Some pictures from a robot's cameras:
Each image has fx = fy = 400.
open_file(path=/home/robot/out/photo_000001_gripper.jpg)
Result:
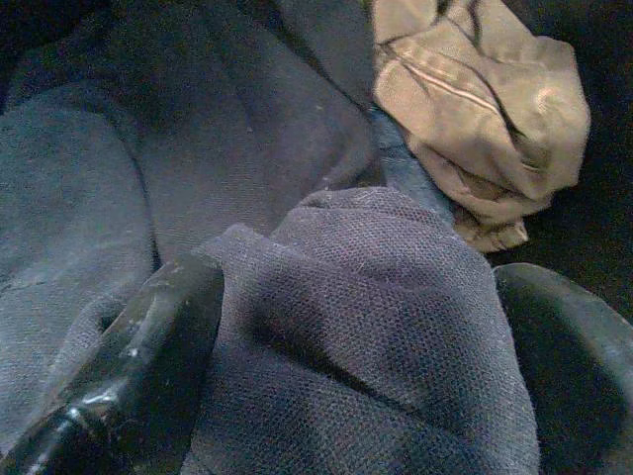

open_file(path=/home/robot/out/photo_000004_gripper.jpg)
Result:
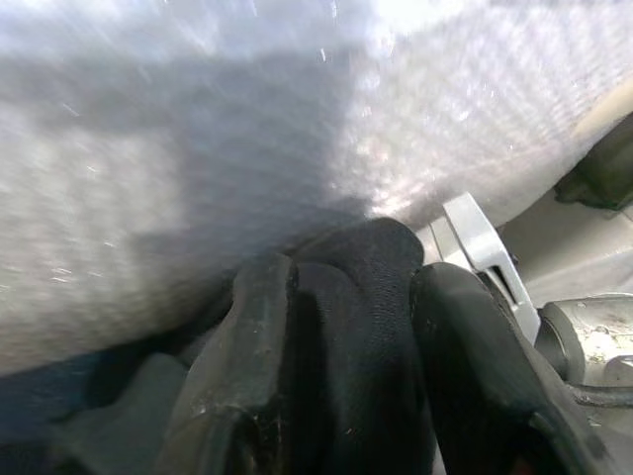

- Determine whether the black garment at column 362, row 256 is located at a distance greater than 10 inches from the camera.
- No
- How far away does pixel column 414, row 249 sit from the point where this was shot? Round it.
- Approximately 6 inches
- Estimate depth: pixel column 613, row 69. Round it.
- Approximately 6 inches
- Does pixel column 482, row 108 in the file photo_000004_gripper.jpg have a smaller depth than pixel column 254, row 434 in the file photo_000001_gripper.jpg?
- No
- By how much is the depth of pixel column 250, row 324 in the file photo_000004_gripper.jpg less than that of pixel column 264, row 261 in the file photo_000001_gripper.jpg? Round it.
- 1 inch
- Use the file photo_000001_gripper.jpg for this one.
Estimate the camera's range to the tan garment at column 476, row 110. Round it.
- Approximately 6 inches
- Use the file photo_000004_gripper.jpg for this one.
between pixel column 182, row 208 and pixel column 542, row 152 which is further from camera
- Pixel column 542, row 152
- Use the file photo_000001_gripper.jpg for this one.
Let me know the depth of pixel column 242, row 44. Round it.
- Approximately 6 inches
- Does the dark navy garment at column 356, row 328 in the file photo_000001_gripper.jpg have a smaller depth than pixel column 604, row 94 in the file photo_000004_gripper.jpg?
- Yes
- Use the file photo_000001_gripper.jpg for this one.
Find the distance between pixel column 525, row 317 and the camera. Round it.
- Approximately 3 inches
